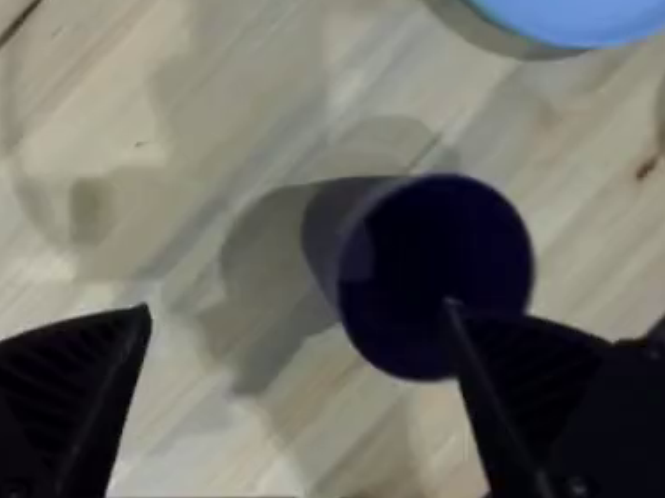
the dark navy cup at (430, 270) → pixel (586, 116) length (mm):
133
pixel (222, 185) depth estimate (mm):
307
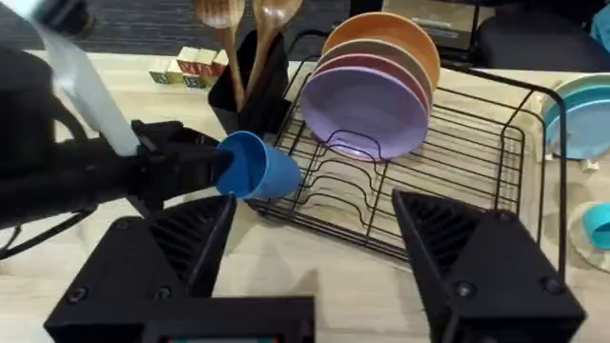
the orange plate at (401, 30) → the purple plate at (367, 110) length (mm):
116
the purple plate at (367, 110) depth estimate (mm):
479
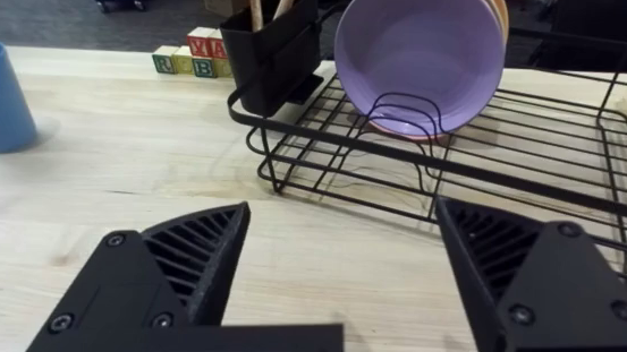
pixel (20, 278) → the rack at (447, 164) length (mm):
352
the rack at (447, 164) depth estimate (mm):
302
